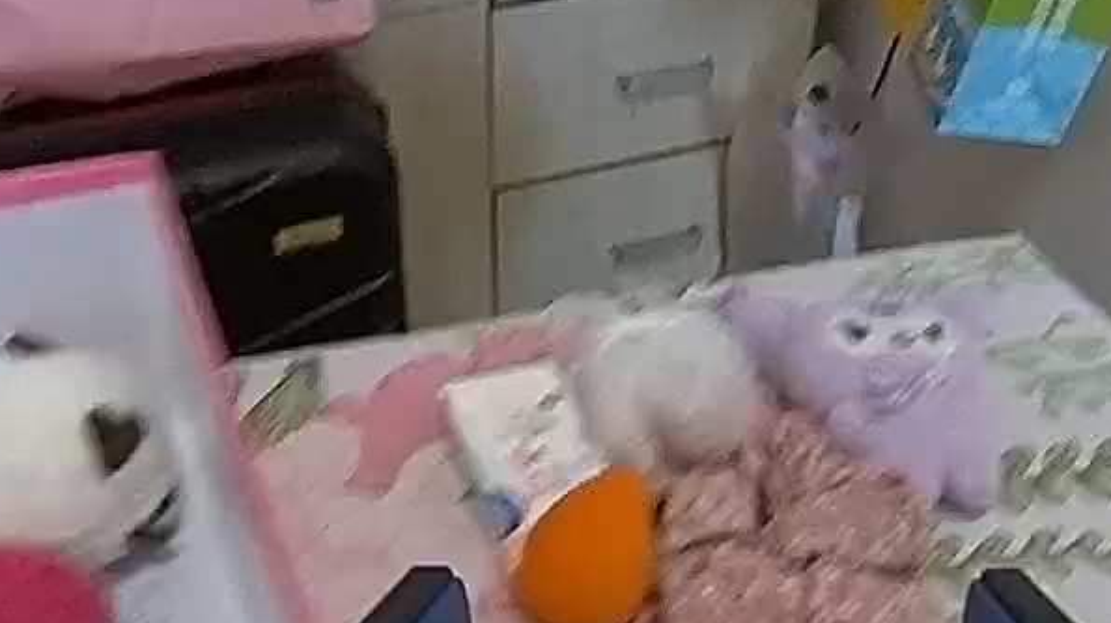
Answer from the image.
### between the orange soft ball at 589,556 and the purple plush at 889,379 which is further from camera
The purple plush.

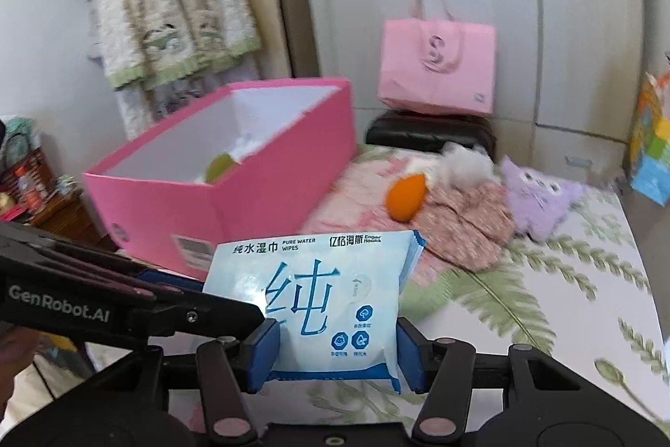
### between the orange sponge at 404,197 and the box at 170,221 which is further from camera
The orange sponge.

